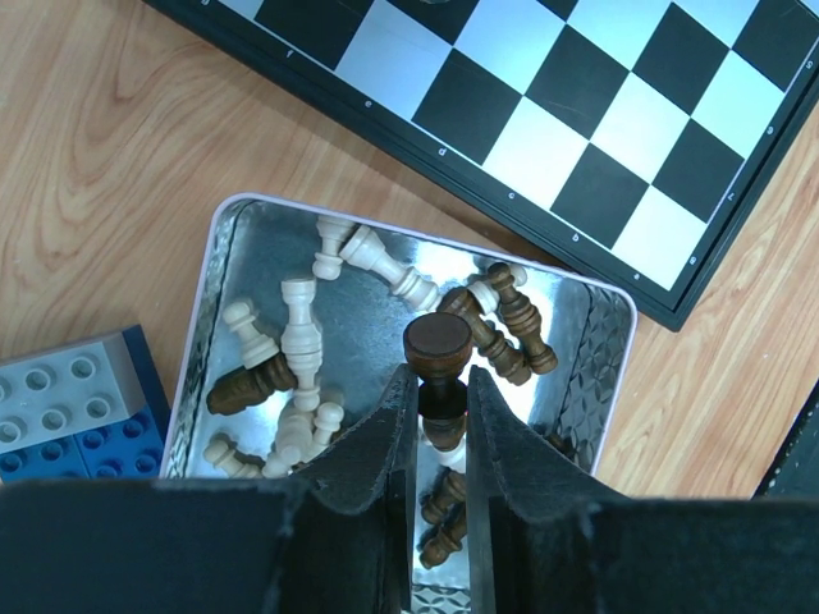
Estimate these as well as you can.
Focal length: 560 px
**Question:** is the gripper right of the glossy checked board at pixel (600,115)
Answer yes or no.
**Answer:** No.

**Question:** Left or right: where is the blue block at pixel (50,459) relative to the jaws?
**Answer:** left

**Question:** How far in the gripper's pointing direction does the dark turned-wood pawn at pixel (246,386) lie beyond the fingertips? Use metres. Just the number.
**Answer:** 0.043

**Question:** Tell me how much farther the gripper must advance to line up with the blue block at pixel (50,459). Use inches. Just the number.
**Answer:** 0.5

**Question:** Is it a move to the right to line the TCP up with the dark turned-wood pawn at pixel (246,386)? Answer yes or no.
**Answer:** No.

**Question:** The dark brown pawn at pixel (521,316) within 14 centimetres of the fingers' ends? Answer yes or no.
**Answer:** Yes.

